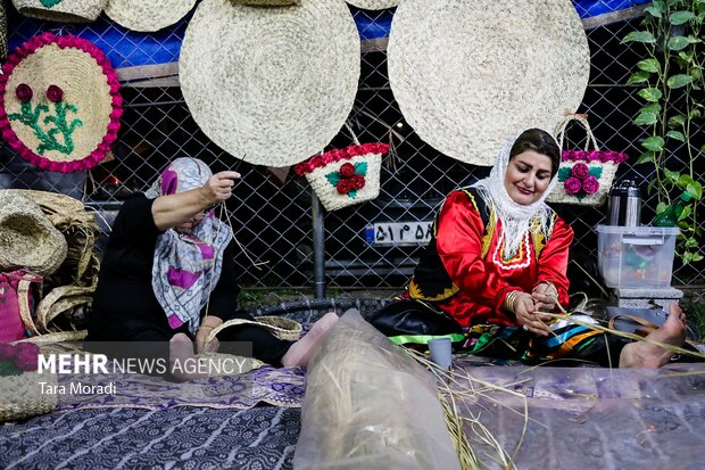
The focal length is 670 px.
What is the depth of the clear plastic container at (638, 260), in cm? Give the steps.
Edge pixels: (597, 256), (674, 256)
Actual size ≈ 34.2 cm
Apparent size = 674 − 597 = 77 px
Distance = focal length × actual size ÷ apparent size = 670 × 34.2 ÷ 77 = 297.6 cm
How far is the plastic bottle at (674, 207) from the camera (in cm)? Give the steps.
Edge pixels: (654, 226), (691, 193)
Actual size ≈ 22.1 cm
Apparent size = √((691 − 654)² + (226 − 193)²) = 50 px
Distance = focal length × actual size ÷ apparent size = 670 × 22.1 ÷ 50 = 296.1 cm
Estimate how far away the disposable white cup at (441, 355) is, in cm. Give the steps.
Edge pixels: (443, 336), (443, 370)
Actual size ≈ 9.9 cm
Apparent size = 370 − 336 = 34 px
Distance = focal length × actual size ÷ apparent size = 670 × 9.9 ÷ 34 = 195.1 cm
